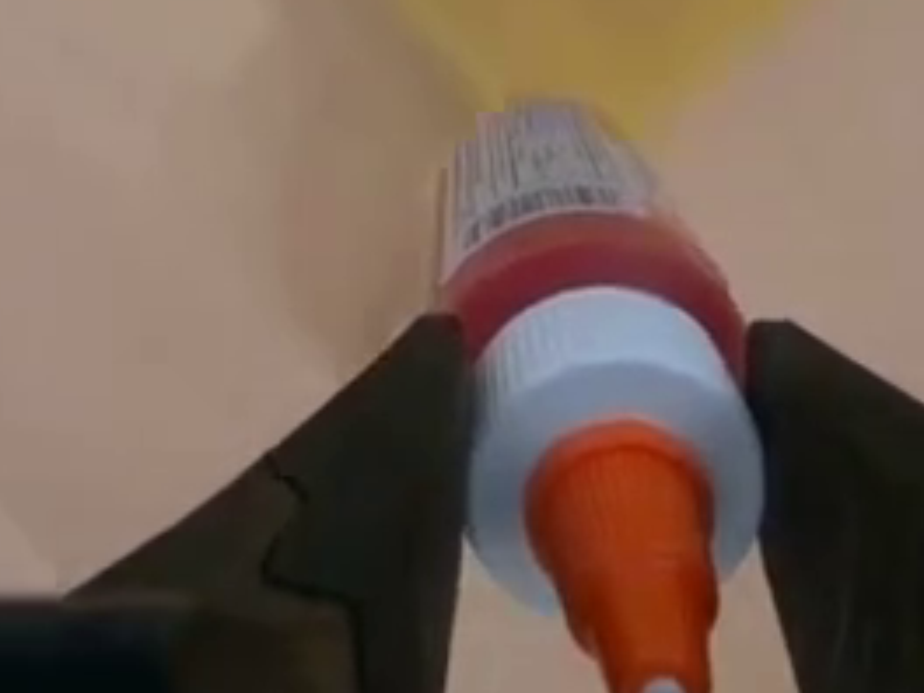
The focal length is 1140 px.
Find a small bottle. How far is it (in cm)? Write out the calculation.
Pixel: (586, 295)
Edges: (479, 431), (739, 398)
Span in pixels = √((739 − 479)² + (431 − 398)²) = 262 px
Physical span ≈ 2.2 cm
Depth = focal length × physical span ÷ span in pixels = 1140 × 2.2 ÷ 262 = 9.6 cm
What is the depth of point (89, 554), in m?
0.297
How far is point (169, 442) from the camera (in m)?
0.294
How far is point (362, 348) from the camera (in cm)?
29.4
